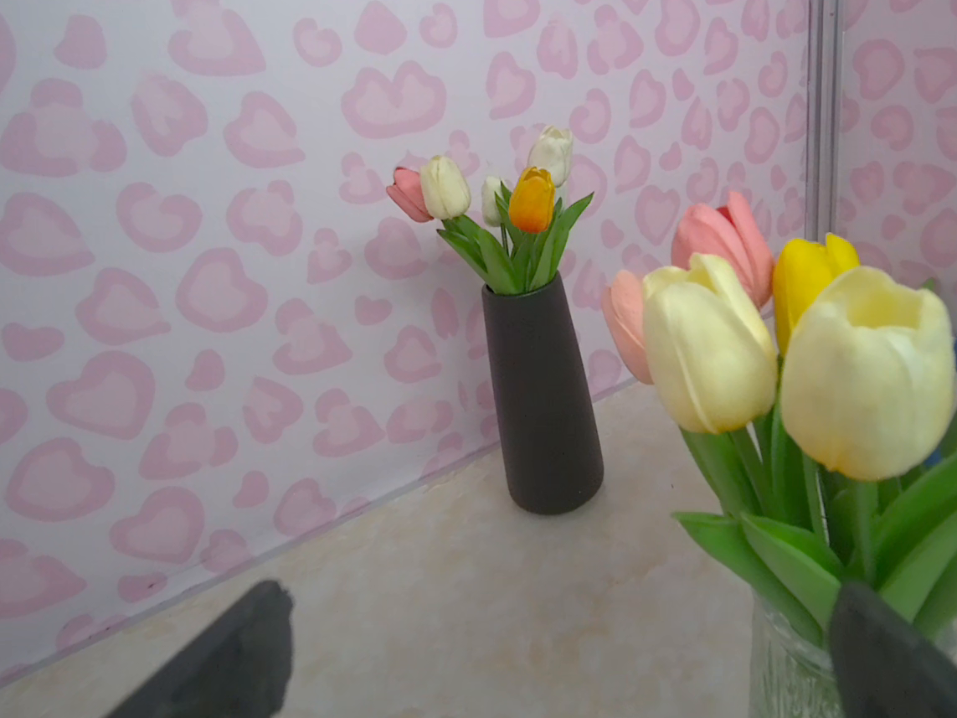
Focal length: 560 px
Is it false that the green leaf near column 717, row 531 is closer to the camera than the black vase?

No.

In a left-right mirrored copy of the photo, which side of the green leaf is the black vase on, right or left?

Right.

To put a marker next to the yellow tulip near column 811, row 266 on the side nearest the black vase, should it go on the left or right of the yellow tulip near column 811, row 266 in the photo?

Left.

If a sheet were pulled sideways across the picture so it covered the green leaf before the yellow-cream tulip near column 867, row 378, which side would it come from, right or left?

Left.

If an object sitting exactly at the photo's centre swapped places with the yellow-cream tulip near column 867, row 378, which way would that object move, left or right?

Right.

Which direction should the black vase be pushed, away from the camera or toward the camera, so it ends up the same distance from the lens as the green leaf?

Toward the camera.

